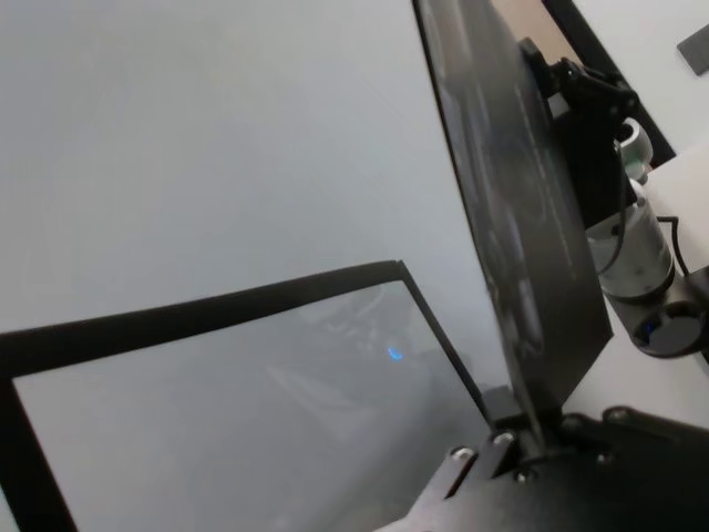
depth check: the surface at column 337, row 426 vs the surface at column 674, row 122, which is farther surface at column 674, row 122
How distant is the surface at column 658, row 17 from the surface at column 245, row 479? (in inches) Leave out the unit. 48.0
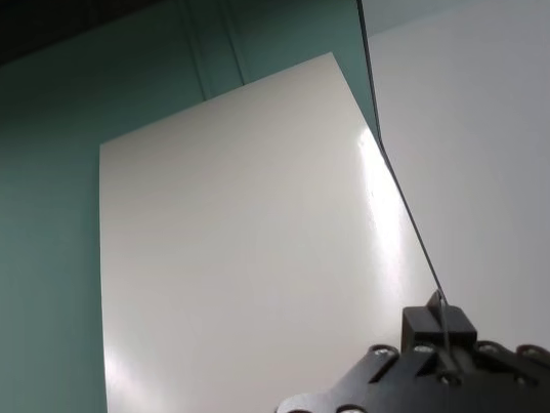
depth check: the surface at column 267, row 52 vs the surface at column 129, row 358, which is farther surface at column 267, row 52
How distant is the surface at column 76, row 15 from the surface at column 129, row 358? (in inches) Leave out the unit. 54.0
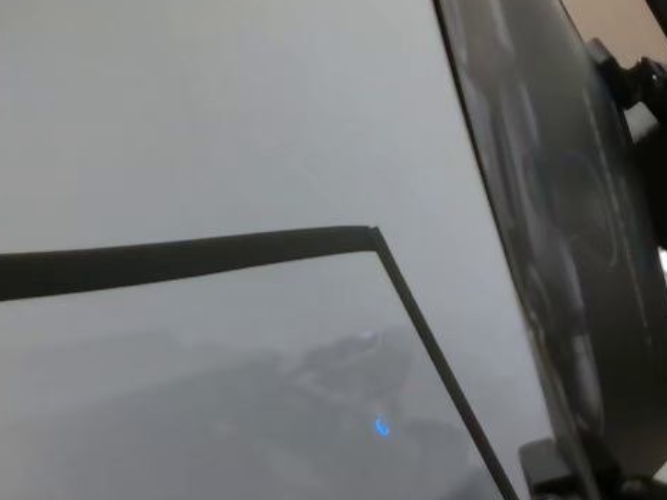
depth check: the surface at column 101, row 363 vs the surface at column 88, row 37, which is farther surface at column 88, row 37
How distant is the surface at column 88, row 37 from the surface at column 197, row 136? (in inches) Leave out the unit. 2.3
